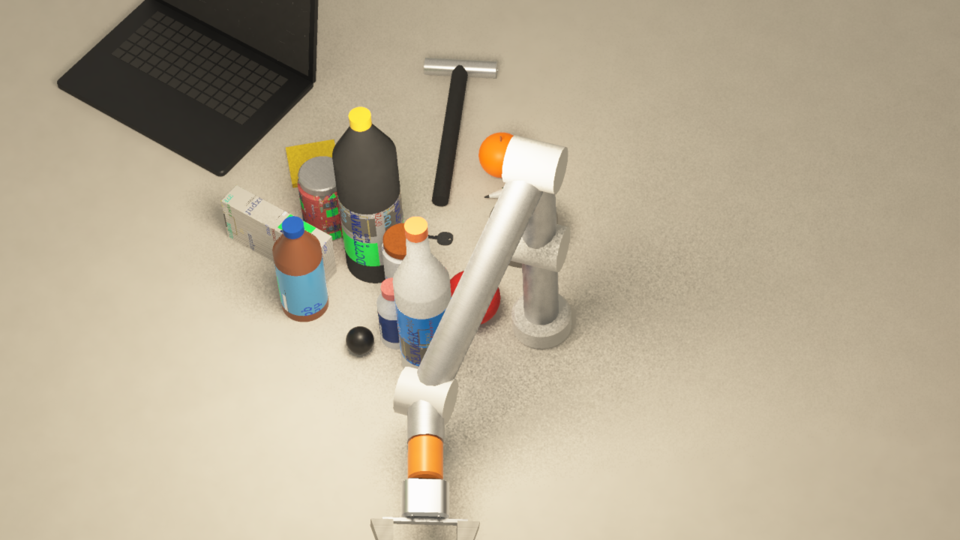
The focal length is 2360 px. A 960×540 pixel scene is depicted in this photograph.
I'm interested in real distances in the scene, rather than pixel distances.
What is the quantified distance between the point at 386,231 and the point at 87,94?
62.0 centimetres

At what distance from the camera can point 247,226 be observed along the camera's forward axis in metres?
3.371

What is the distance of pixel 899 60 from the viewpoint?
3.593 meters

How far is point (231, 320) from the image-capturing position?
3.338 metres

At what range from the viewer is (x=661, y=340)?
328.6 cm

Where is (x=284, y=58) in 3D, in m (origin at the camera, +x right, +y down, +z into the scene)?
(-0.299, -0.323, 3.605)

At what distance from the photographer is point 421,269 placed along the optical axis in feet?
10.125

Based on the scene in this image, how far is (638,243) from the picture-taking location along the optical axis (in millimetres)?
3394

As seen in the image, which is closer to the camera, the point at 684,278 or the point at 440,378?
the point at 440,378

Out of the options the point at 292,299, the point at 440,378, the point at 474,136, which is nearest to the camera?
the point at 440,378

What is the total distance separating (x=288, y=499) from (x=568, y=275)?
530 millimetres

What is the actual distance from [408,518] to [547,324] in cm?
40.1

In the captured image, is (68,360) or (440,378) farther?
(68,360)

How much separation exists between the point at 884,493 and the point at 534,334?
52.4 centimetres

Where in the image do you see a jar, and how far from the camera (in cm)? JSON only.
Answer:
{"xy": [319, 196], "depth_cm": 333.7}

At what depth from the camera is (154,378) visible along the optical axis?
328.1 centimetres

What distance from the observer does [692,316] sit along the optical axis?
3.309 metres

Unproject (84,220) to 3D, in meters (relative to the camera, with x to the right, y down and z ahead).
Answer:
(-0.581, -0.072, 3.462)
